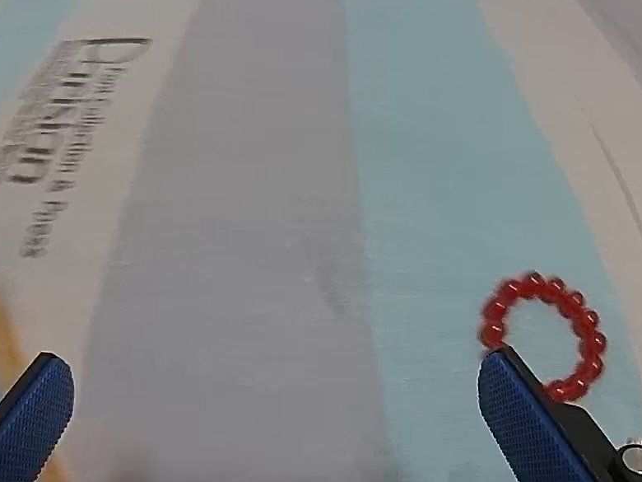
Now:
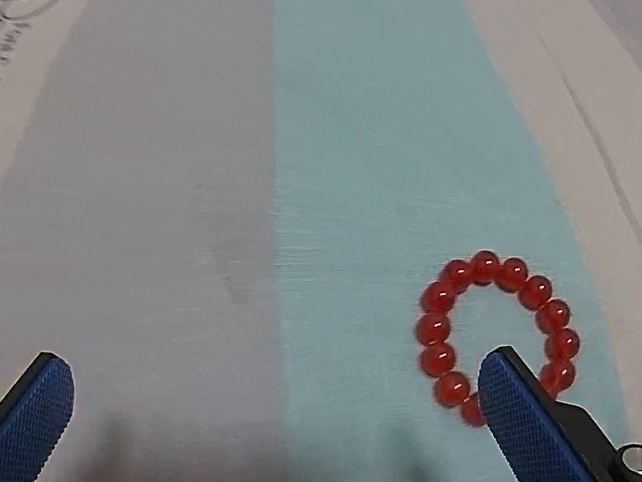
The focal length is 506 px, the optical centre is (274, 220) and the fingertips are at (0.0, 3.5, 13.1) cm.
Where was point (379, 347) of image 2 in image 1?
[452, 350]
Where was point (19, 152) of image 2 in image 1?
[135, 184]
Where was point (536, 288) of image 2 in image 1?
[571, 301]
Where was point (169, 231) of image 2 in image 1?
[275, 255]
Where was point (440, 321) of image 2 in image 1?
[498, 326]
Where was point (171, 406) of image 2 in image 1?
[282, 402]
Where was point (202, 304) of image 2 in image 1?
[307, 315]
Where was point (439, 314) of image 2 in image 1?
[496, 320]
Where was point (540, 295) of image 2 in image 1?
[575, 306]
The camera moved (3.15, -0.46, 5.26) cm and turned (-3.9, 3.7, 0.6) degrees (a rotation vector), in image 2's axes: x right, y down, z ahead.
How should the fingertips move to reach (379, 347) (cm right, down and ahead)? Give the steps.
Same point in image 1: (452, 350)
Lens distortion: too large to triangulate
Depth ≈ 19.4 cm
Right of the camera ≈ 4.2 cm
Down from the camera ≈ 5.0 cm
From the fingertips = (right, down, depth) - fingertips = (4.2, 5.0, 19.4) - (0.0, 3.5, 13.1) = (4.2, 1.5, 6.3) cm
If I closed now, would that point be between the fingertips? no
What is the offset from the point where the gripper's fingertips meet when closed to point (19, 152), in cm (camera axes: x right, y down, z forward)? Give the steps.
Same point in image 1: (135, 184)
Lens distortion: too large to triangulate
Depth ≈ 25.6 cm
Right of the camera ≈ -14.3 cm
Down from the camera ≈ -3.8 cm
From the fingertips = (right, down, depth) - fingertips = (-14.3, -3.8, 25.6) - (0.0, 3.5, 13.1) = (-14.3, -7.3, 12.5) cm
If I closed now, would that point be between the fingertips? no
